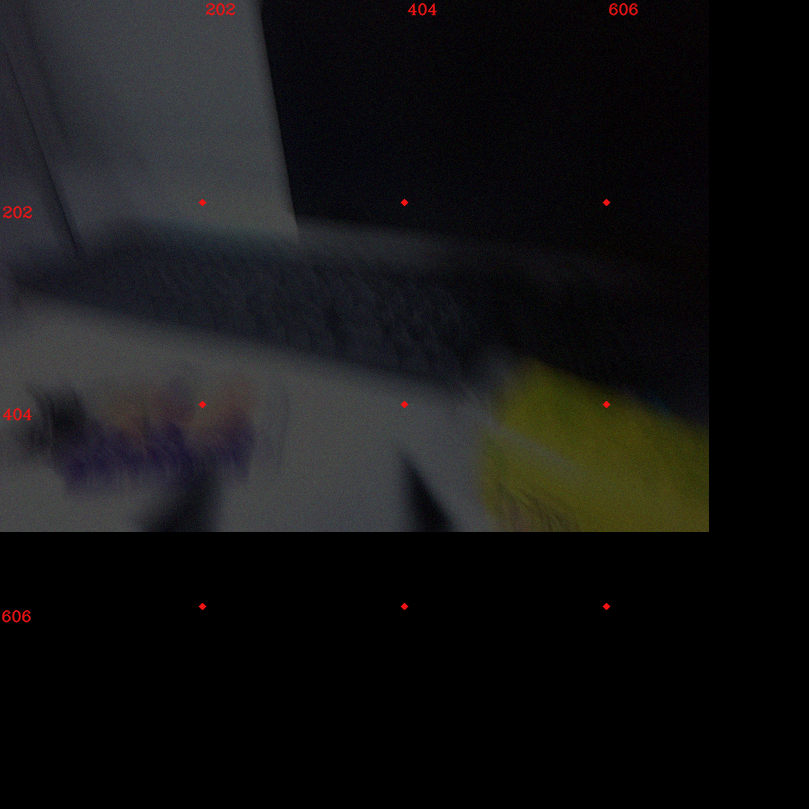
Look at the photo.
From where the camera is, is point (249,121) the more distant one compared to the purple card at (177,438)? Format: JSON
{"estimate": true}
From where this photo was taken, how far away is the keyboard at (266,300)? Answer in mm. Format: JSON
{"estimate_mm": 382}
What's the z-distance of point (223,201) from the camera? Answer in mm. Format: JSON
{"estimate_mm": 517}
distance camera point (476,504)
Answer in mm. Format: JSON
{"estimate_mm": 233}
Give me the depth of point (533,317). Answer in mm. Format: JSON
{"estimate_mm": 307}
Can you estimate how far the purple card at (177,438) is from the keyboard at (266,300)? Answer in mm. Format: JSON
{"estimate_mm": 122}
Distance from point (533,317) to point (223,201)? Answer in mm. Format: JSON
{"estimate_mm": 338}
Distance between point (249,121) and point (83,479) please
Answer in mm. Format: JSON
{"estimate_mm": 327}
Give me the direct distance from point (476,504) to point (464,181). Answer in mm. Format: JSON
{"estimate_mm": 164}
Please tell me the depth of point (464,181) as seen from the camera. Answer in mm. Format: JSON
{"estimate_mm": 280}
